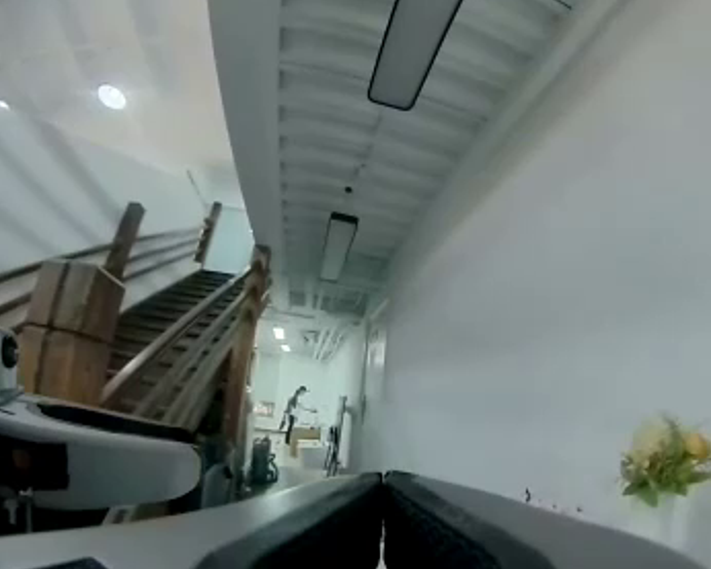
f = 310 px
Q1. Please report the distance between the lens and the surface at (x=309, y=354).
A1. Depth: 3.545 meters.

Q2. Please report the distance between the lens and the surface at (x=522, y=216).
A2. Depth: 1.132 meters.

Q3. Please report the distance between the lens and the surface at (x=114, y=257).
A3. Depth: 2.612 meters.

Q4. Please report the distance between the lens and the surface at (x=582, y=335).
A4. Depth: 0.730 meters.

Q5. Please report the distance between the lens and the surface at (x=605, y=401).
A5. Depth: 0.600 meters.

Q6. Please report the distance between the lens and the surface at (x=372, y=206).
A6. Depth: 2.546 meters.

